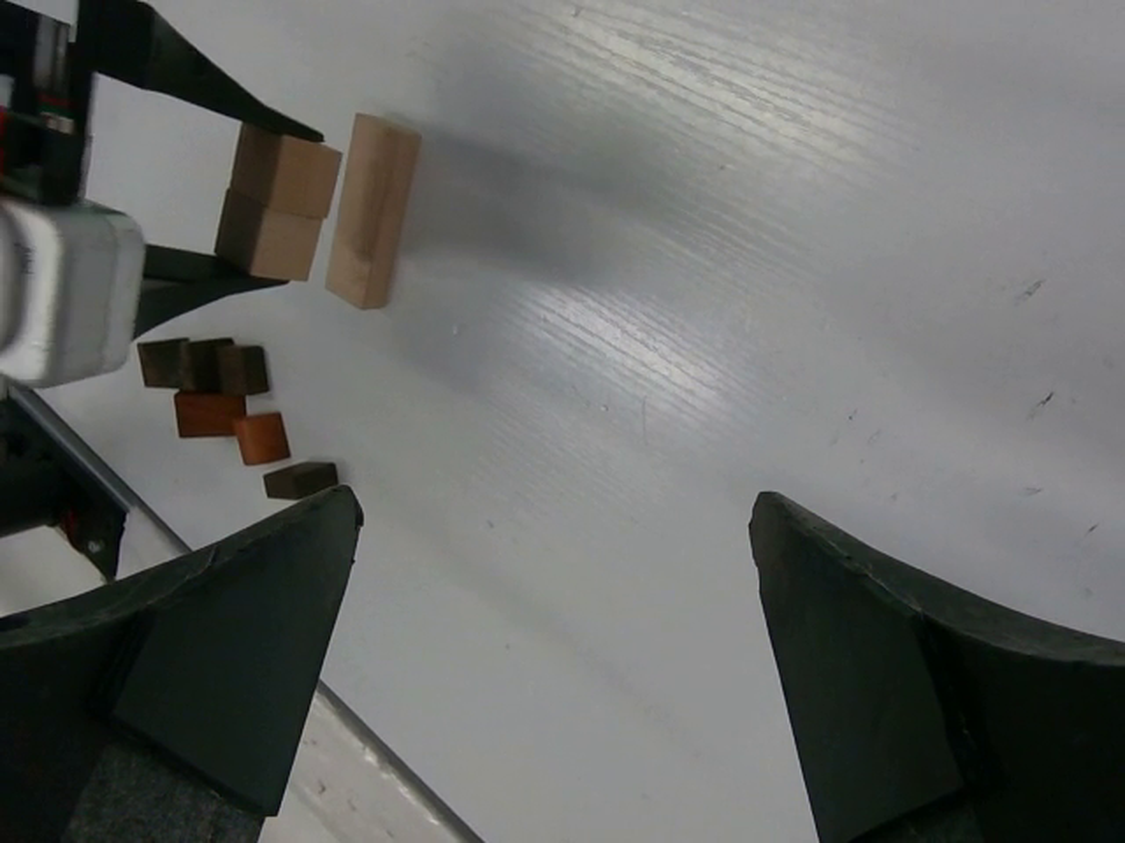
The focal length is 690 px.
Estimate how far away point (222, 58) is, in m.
0.384
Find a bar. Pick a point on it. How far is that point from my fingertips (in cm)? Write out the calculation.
Where the fingertips would meet: pixel (552, 503), depth: about 14.9 cm
Bar: pixel (377, 208), depth: about 32.9 cm
Forward = object depth - fingertip depth = 32.9 - 14.9 = 18.0 cm
Right of the fingertips: about -9.0 cm
Down from the fingertips: about -11.9 cm
Total distance = sqrt(forward^2 + right^2 + down^2) = sqrt(18.0^2 + (-9.0)^2 + (-11.9)^2) = 23.4 cm
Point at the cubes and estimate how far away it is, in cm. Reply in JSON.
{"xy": [278, 201], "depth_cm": 28.0}
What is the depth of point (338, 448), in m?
0.403
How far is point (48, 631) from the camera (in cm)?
7.3
